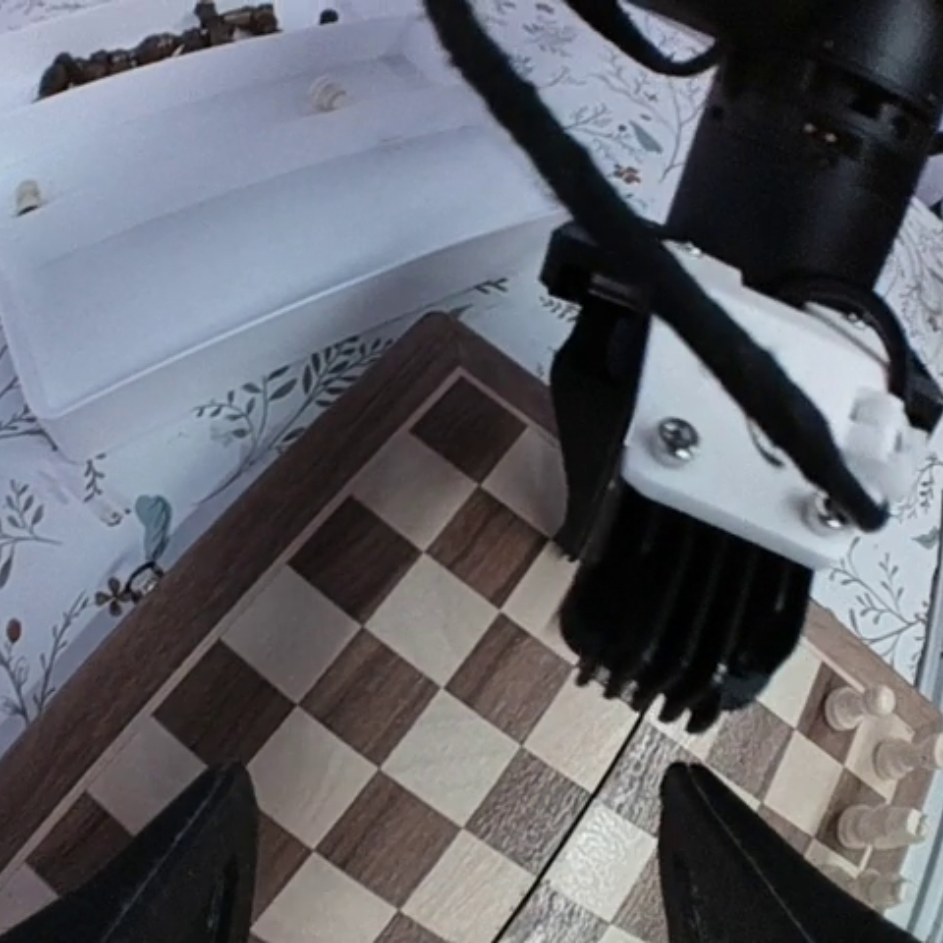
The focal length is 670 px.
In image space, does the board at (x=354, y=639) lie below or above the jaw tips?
In the shot, the board at (x=354, y=639) is above the jaw tips.
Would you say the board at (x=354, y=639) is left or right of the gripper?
To line up with the board at (x=354, y=639), the gripper must shift left.
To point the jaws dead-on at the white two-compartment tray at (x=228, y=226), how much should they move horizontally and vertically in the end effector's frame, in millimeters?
The in-plane displacement from the gripper axis to the white two-compartment tray at (x=228, y=226) amounts to 102 mm to the left and 64 mm up.
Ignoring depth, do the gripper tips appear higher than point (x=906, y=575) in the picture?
No.
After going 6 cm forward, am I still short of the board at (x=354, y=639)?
Yes.
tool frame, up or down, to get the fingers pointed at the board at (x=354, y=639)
In the tool frame, pointing straight at the board at (x=354, y=639) requires the gripper to move down.
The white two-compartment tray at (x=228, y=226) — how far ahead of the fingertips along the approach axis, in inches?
The approach depth from the fingertips to the white two-compartment tray at (x=228, y=226) is about 9.1 in.
